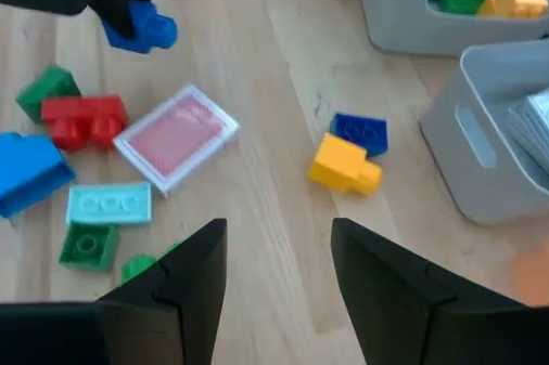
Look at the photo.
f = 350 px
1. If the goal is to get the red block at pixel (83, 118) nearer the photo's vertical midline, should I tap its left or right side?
left
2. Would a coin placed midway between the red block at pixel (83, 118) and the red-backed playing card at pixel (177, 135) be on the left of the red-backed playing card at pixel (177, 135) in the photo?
yes
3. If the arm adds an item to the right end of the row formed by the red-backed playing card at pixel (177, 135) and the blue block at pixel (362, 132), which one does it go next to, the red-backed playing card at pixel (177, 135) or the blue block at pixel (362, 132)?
the blue block
